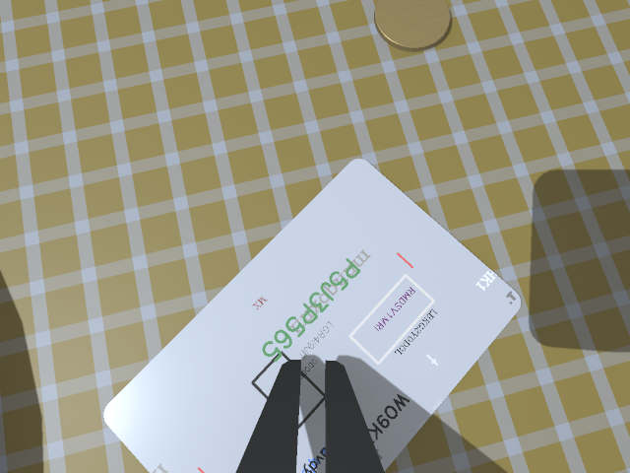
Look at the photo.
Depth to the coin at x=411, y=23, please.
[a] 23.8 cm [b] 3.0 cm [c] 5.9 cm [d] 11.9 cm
d
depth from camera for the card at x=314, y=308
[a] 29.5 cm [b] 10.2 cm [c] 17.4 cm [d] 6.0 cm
b
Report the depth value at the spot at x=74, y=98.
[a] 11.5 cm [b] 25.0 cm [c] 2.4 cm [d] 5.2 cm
a
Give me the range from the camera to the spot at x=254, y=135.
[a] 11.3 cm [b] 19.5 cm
a
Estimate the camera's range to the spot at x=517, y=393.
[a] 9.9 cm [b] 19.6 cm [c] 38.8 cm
a
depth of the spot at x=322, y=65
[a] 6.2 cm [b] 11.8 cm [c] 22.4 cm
b
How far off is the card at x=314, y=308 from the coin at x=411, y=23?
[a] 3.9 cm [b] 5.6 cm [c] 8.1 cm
c
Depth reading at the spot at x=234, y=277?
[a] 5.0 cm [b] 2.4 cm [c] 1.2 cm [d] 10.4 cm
d
